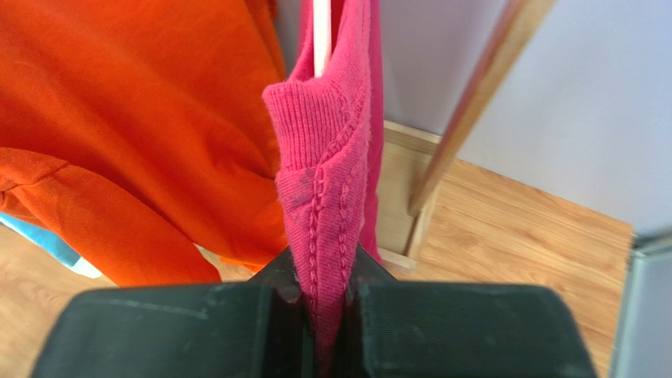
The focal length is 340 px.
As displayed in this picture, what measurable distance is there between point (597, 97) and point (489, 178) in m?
0.236

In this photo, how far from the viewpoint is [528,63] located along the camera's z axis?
1.309 ft

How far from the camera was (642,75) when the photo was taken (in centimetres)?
35.2

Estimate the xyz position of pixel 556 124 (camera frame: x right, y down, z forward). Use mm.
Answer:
(307, -86, 458)

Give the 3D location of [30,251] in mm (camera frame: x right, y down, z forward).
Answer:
(-545, 115, 606)

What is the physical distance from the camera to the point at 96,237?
0.209m

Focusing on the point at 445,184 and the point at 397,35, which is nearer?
the point at 397,35

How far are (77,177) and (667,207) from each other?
28.20 inches

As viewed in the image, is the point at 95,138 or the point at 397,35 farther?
the point at 397,35

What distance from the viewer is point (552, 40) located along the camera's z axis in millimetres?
363

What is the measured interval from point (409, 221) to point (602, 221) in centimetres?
33.0

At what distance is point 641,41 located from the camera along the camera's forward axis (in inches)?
12.80

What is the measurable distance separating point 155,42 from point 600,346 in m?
0.690

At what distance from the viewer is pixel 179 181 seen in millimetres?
294

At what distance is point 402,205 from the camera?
0.598 metres

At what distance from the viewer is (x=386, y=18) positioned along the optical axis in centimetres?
43.5

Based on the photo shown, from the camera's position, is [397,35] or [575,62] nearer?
[575,62]
